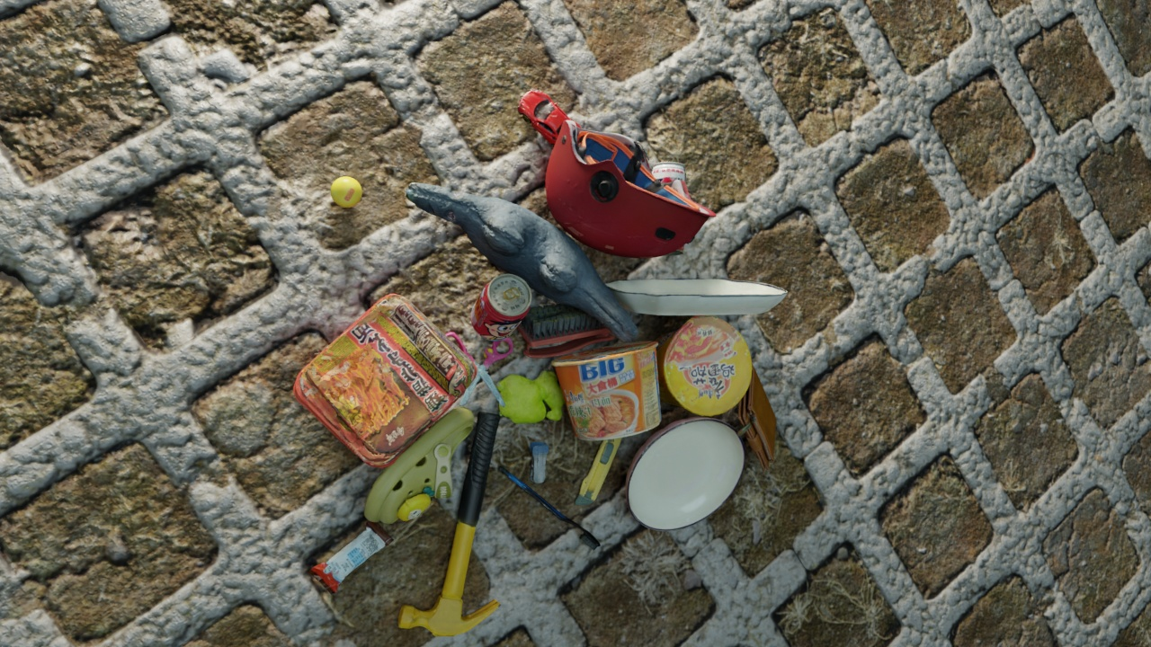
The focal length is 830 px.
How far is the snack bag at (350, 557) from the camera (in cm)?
106.5
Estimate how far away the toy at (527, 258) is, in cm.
111.4
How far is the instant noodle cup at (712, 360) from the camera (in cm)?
119.7
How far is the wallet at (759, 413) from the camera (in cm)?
121.4
